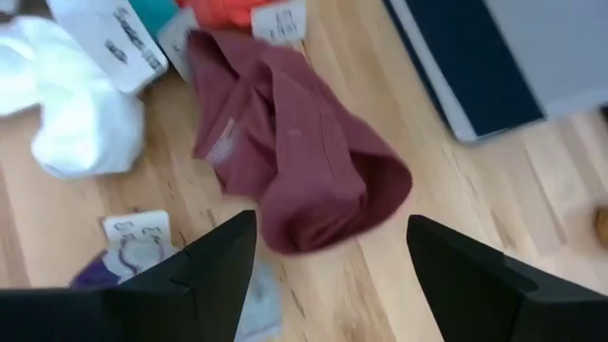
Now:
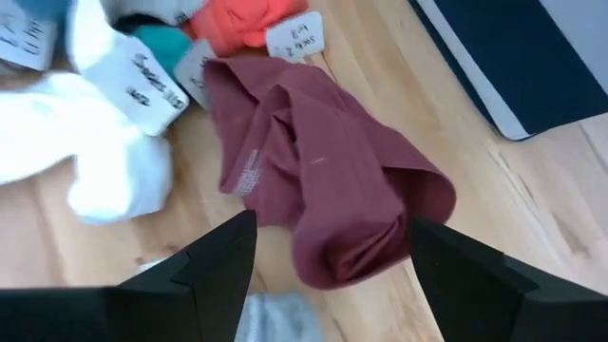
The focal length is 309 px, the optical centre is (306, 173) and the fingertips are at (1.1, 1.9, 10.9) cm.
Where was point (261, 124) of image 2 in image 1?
[240, 97]
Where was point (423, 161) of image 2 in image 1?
[387, 150]
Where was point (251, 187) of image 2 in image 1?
[225, 156]
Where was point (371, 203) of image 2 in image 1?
[338, 182]
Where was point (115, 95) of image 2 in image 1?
[92, 47]
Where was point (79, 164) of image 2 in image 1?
[46, 112]
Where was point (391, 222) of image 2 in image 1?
[354, 201]
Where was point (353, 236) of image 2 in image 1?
[319, 211]
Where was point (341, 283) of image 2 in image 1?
[301, 252]
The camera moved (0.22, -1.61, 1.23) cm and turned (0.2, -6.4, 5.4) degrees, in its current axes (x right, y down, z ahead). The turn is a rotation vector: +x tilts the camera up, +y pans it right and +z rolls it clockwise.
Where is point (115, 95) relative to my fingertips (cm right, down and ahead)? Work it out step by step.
Match in image 1: (92, 47)
Lens distortion: small
Without the rotation = (92, 47) rotated by (-0.2, 6.4, -5.4) degrees = (130, 74)
Disparity in y = 74 − 95 = -21 px
Pixels from centre = 74 − 173 = -99 px
Depth = (focal length × move down − pixels from centre × move ahead) / disparity = (309 × (-1.61) − (-99) × 1.23) / (-21) = (-497.49 − (-121.77)) / (-21) = -375.72 / (-21) = 17.9 cm
Right of the camera ≈ -11.2 cm
Down from the camera ≈ -4.6 cm
Offset = (right, down, depth) − fingertips = (-11.2, -4.6, 17.9) − (1.1, 1.9, 10.9) = (-12.3, -6.5, 7.0) cm
If I closed now, would that point be between the fingertips? no
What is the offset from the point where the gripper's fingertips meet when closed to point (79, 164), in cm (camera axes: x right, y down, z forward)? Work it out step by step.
Match in image 1: (46, 112)
Lens distortion: small
Without the rotation = (46, 112) rotated by (-0.2, 6.4, -5.4) degrees = (96, 139)
Disparity in y = 139 − 164 = -25 px
Pixels from centre = 139 − 173 = -34 px
Depth = (focal length × move down − pixels from centre × move ahead) / disparity = (309 × (-1.61) − (-34) × 1.23) / (-25) = (-497.49 − (-41.82)) / (-25) = -455.67 / (-25) = 18.2 cm
Right of the camera = (x − centre x) × depth / focal length = (79 − 306) × 18.2 / 309 = -13.4 cm
Down from the camera = (y − centre y) × depth / focal length = (164 − 173) × 18.2 / 309 = -0.5 cm
Offset = (right, down, depth) − fingertips = (-13.4, -0.5, 18.2) − (1.1, 1.9, 10.9) = (-14.5, -2.4, 7.3) cm
If I closed now, would that point be between the fingertips? no
